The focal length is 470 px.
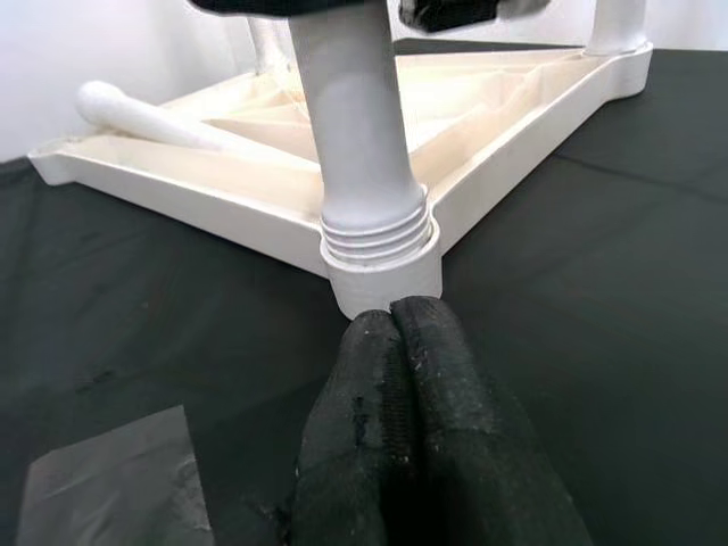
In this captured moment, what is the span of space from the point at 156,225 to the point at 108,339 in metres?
0.100

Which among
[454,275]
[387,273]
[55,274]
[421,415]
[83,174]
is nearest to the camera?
[421,415]

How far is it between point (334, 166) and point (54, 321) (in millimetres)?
170

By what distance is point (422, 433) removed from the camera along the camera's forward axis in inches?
2.44

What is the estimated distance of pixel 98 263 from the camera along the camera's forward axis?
0.839ft

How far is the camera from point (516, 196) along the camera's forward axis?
0.765ft

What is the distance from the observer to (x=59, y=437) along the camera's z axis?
0.153m

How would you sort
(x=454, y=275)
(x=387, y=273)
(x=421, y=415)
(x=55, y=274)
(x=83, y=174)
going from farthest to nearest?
(x=83, y=174) > (x=55, y=274) > (x=454, y=275) > (x=387, y=273) > (x=421, y=415)

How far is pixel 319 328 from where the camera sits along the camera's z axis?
6.94 inches

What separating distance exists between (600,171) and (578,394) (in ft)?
0.519

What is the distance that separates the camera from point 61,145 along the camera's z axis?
0.369m

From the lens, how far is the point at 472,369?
6.7 centimetres

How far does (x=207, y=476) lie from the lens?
0.132 metres

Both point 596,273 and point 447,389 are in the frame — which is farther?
point 596,273

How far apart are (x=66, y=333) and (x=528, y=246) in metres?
0.209

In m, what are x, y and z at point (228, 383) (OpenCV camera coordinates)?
(-0.049, 0.039, 0.163)

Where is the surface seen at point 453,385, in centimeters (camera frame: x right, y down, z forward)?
(1.2, 1.6, 6.5)

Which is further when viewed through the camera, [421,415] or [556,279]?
[556,279]

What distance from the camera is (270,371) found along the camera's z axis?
0.162 m

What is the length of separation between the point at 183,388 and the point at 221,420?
0.97 inches

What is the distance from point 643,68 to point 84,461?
0.383 meters

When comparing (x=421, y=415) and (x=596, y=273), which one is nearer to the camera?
(x=421, y=415)

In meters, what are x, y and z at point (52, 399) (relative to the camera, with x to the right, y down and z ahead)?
(-0.117, 0.047, 0.172)
